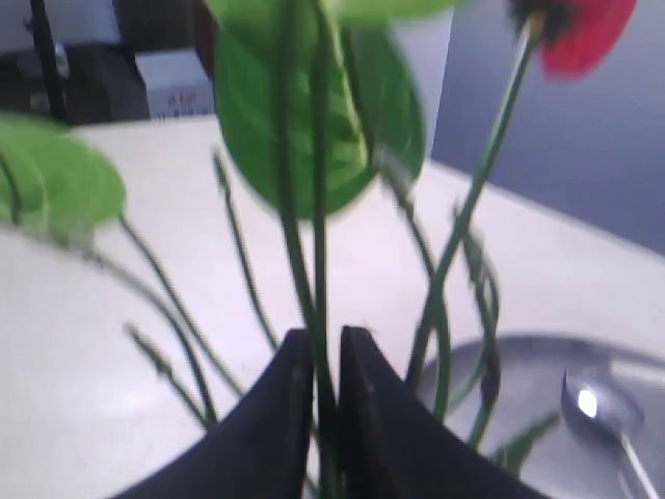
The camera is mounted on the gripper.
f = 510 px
How much more must the gripper move forward for its fingers to be level with the spoon at pixel x=602, y=412?
approx. 149 millimetres
how far to strafe and how far to raise or lower to aim at the spoon at pixel x=602, y=412
right by 165 millimetres, down by 139 millimetres
